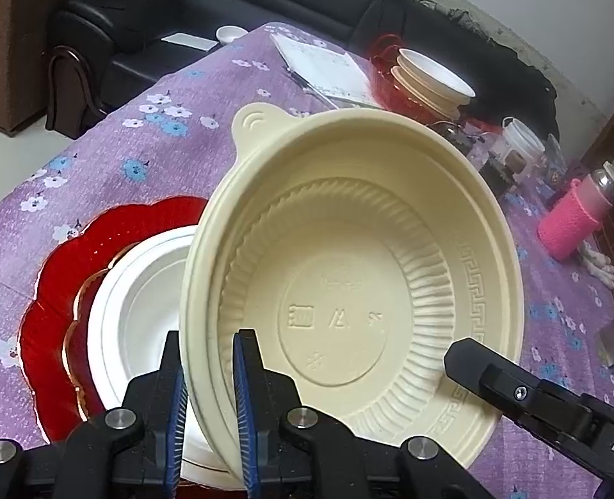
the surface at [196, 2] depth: 1279 millimetres
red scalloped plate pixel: [49, 307]
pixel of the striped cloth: No striped cloth in this image
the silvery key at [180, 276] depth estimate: Can't see any silvery key
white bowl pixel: [139, 307]
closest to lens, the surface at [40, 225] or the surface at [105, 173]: The surface at [40, 225]
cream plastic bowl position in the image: [350, 281]
